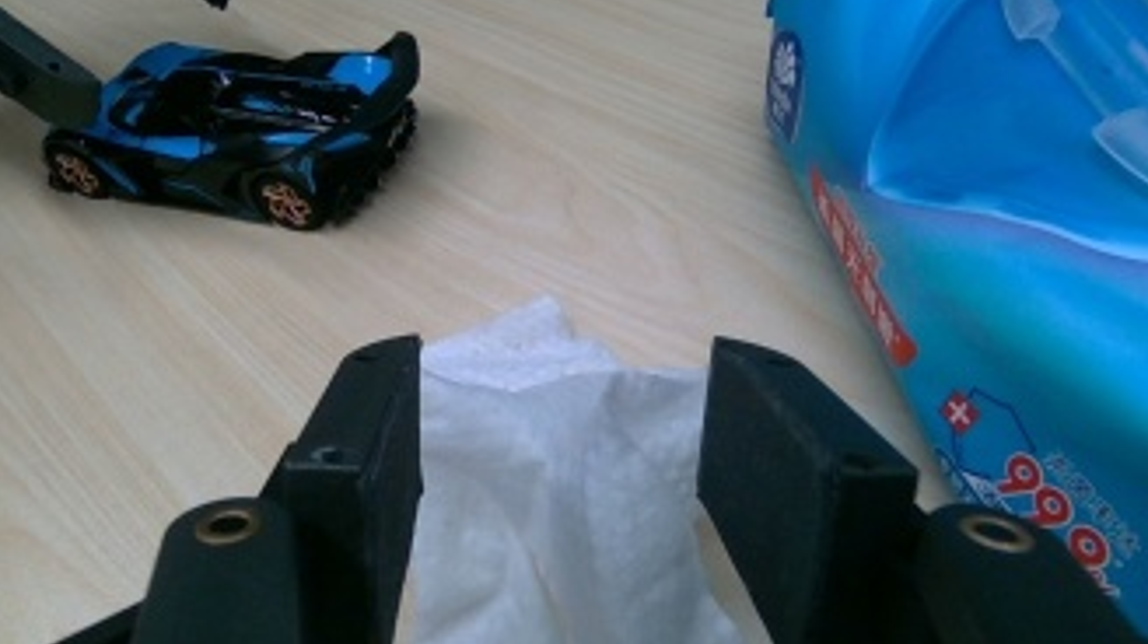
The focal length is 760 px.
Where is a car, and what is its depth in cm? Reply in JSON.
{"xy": [246, 138], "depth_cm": 23.9}
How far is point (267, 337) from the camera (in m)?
0.216
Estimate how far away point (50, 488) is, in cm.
19.1
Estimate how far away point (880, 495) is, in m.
0.069
